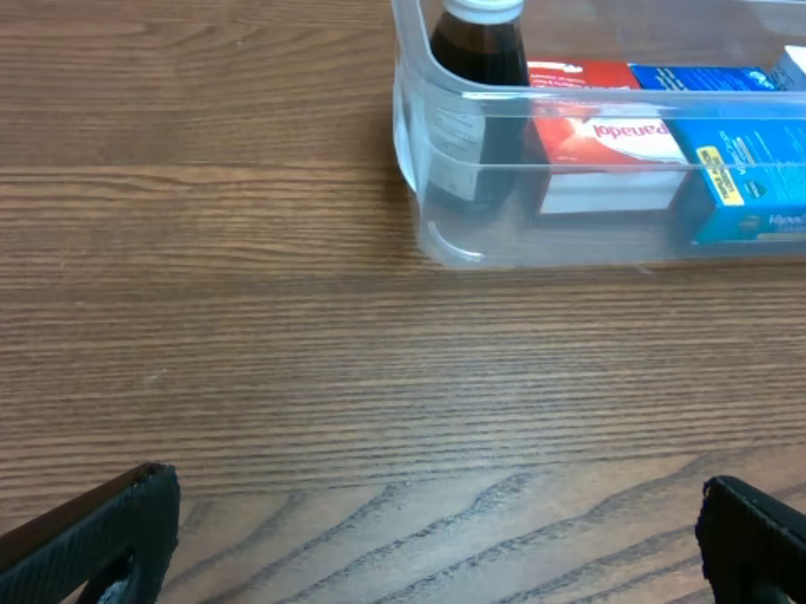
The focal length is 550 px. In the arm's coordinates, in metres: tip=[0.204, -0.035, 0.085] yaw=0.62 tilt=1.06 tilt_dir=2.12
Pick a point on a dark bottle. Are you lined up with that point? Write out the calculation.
Dark bottle: pixel (477, 49)
Spot straight below the gripper: (397, 575)
Offset right in the picture ≈ 0.016 m
Offset up in the picture ≈ 0.164 m
Picture right, in the arm's axes = (cos(yaw), sin(yaw)) = (cos(0.62), sin(0.62)) = (0.814, 0.581)
Picture up, in the arm's axes = (-sin(yaw), cos(yaw)) = (-0.581, 0.814)
Move = offset right · picture right + offset up · picture up = 0.016 · (0.814, 0.581) + 0.164 · (-0.581, 0.814) = (-0.082, 0.143) m
New position = tip + move = (0.204, -0.035) + (-0.082, 0.143) = (0.122, 0.108) m
Length of the move = √((-0.082)² + 0.143²) = 0.165 m
Lined up (within 0.02 m)? 0.165 ≥ 0.02, so no
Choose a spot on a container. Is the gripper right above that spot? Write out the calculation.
Container: pixel (660, 32)
Spot straight below the gripper: (397, 575)
Offset right in the picture ≈ 0.126 m
Offset up in the picture ≈ 0.258 m
Picture right, in the arm's axes = (cos(yaw), sin(yaw)) = (cos(0.62), sin(0.62)) = (0.814, 0.581)
Picture up, in the arm's axes = (-sin(yaw), cos(yaw)) = (-0.581, 0.814)
Move = offset right · picture right + offset up · picture up = 0.126 · (0.814, 0.581) + 0.258 · (-0.581, 0.814) = (-0.047, 0.283) m
New position = tip + move = (0.204, -0.035) + (-0.047, 0.283) = (0.157, 0.248) m
Length of the move = √((-0.047)² + 0.283²) = 0.287 m
Lined up (within 0.02 m)? 0.287 ≥ 0.02, so no
